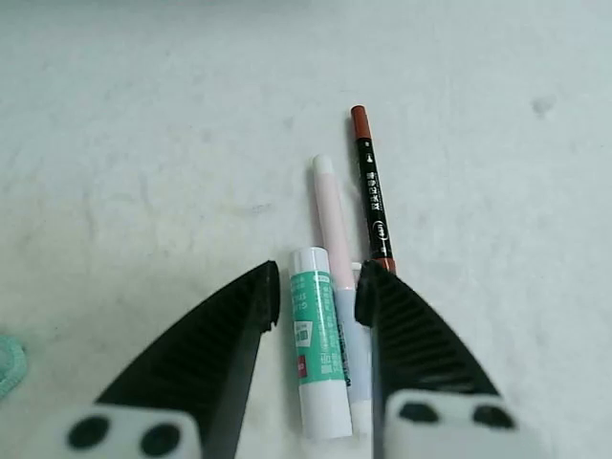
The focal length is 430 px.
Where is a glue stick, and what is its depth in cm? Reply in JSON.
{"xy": [314, 344], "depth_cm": 21.5}
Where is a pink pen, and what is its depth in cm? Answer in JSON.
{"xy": [330, 211], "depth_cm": 26.5}
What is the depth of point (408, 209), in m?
0.283
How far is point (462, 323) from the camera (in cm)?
25.0
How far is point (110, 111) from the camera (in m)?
0.285
